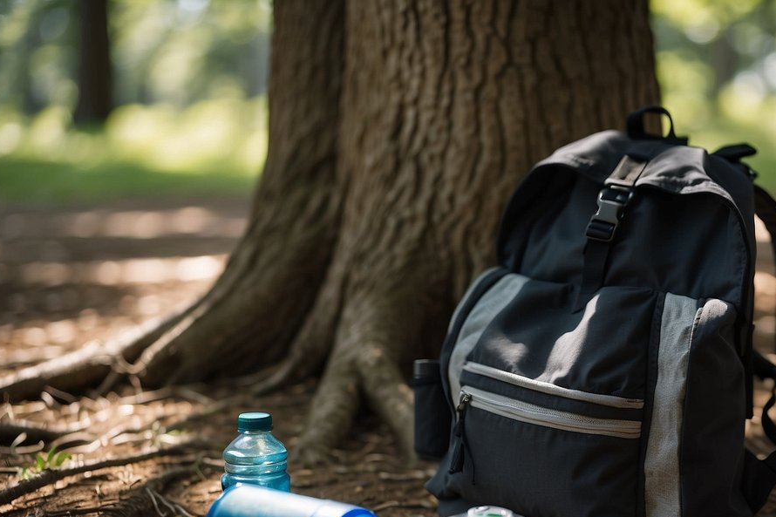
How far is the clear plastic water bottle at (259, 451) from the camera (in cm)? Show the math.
Opposite edges: (256, 411), (256, 485)
Real span ≈ 22.2 cm
Span in pixels = 485 - 411 = 74 px
Focal length ≈ 880 px
Distance from the camera = focal length · real span / span in pixels = 880 · 22.2 / 74 = 264.0 cm
